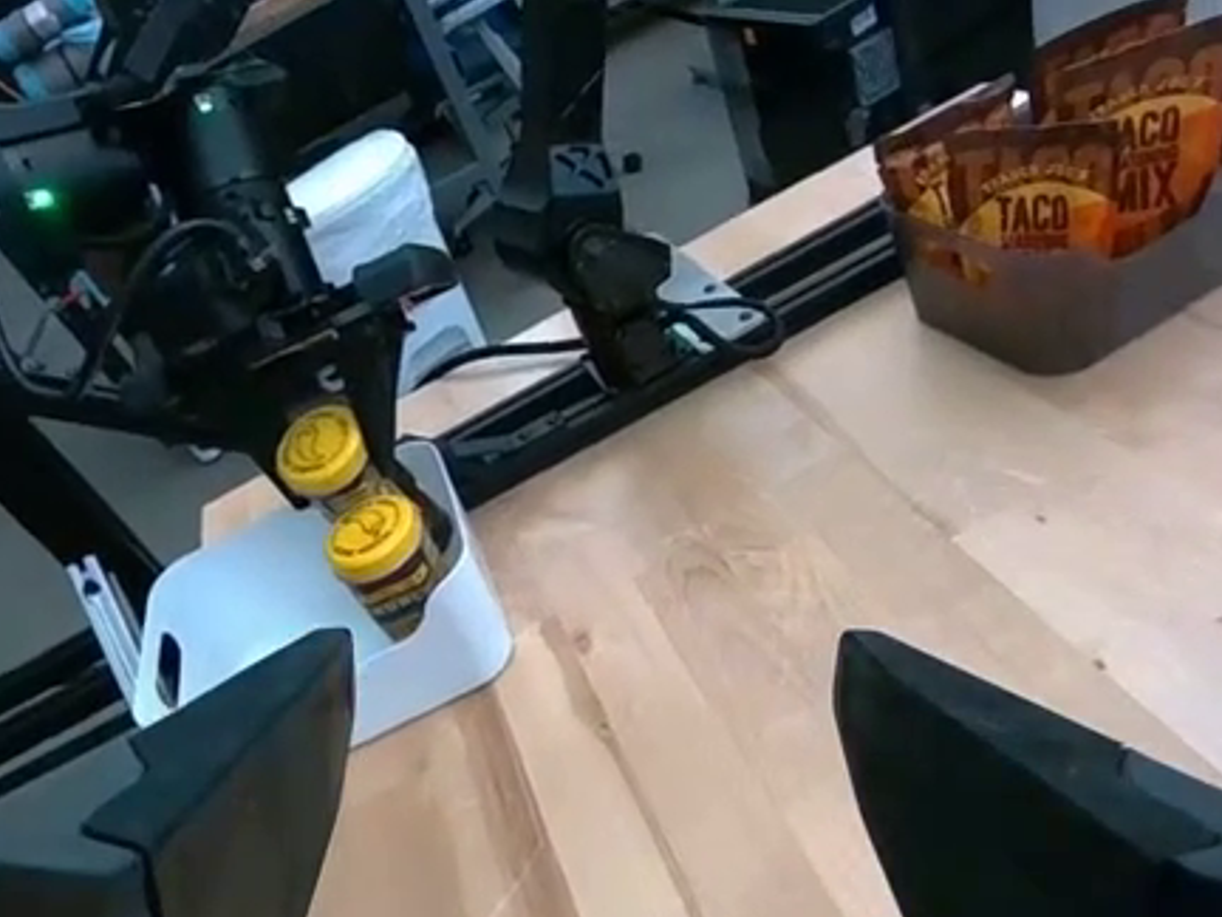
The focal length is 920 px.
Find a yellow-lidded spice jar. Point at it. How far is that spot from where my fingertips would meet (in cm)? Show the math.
Where the fingertips would meet: at (594, 661), depth ≈ 10.9 cm
Yellow-lidded spice jar: at (380, 547), depth ≈ 44.5 cm
Forward = object depth − fingertip depth = 44.5 − 10.9 = 33.6 cm
Right of the fingertips ≈ -7.1 cm
Down from the fingertips ≈ 0.2 cm
Total distance = √(forward² + right² + down²) = √(33.6² + (-7.1)² + 0.2²) = 34.3 cm
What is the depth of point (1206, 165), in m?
0.473
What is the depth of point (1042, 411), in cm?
47.6
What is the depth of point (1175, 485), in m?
0.412
